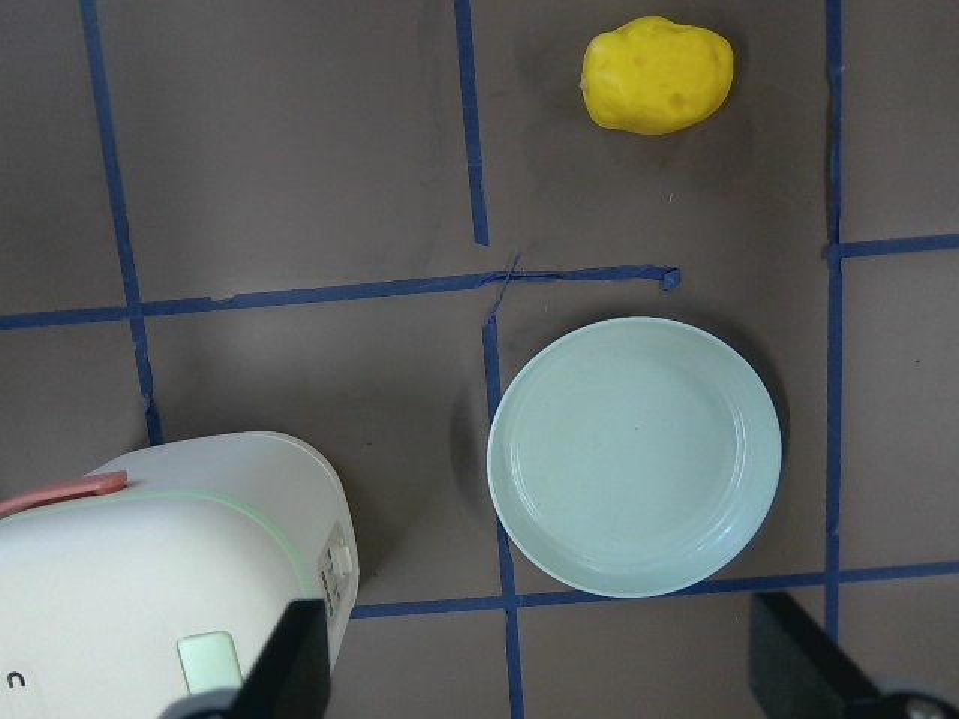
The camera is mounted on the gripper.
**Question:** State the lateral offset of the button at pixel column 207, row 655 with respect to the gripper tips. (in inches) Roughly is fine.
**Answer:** Left by 6 in

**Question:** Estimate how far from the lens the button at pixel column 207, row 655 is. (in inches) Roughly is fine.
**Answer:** 13 in

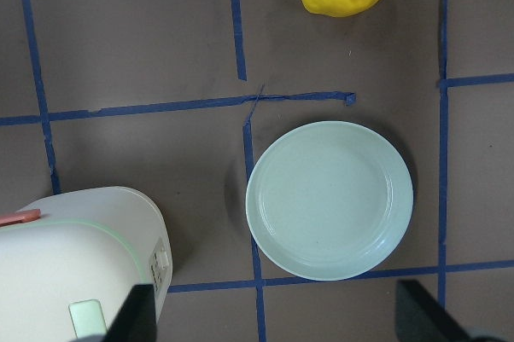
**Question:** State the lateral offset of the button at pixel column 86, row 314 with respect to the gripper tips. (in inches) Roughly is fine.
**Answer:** Left by 6 in

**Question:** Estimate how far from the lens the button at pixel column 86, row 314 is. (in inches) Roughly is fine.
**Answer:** 13 in

